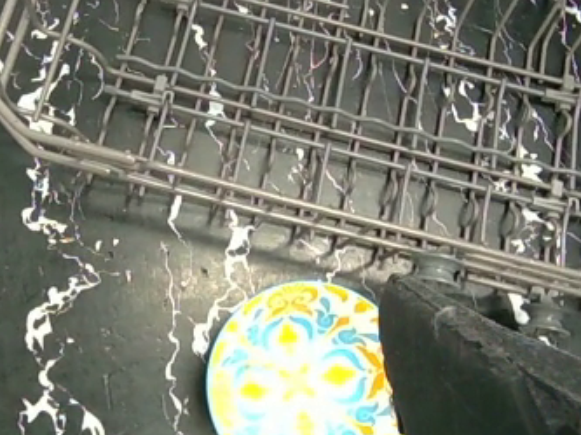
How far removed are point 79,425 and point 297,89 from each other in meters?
0.273

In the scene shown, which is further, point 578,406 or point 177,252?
point 177,252

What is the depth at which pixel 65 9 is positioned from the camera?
18.80 inches

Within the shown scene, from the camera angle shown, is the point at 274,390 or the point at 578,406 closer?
the point at 578,406

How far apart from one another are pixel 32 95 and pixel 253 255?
0.629 feet

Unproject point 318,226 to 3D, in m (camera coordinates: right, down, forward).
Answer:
(0.017, 0.005, 0.461)

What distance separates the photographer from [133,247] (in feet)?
1.471

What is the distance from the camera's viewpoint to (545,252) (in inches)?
19.94

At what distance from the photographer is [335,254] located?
0.477 m

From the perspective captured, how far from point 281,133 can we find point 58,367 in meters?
0.217

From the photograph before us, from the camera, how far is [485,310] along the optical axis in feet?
1.613

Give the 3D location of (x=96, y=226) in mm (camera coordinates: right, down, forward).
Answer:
(-130, 6, 447)

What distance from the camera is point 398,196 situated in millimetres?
494

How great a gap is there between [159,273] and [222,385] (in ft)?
0.292

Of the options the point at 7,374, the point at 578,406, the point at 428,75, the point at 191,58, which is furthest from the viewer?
the point at 428,75

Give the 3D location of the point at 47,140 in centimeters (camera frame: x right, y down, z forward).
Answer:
(-14.3, -4.5, 38.8)

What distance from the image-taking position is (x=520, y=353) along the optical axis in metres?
0.106

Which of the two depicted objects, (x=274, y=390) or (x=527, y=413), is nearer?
(x=527, y=413)

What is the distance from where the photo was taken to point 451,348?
11.8 cm

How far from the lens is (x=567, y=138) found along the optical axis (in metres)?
0.533

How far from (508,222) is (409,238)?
74mm

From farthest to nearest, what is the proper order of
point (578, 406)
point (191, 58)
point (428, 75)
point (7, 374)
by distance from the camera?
point (428, 75), point (191, 58), point (7, 374), point (578, 406)

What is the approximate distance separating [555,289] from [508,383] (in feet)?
1.355
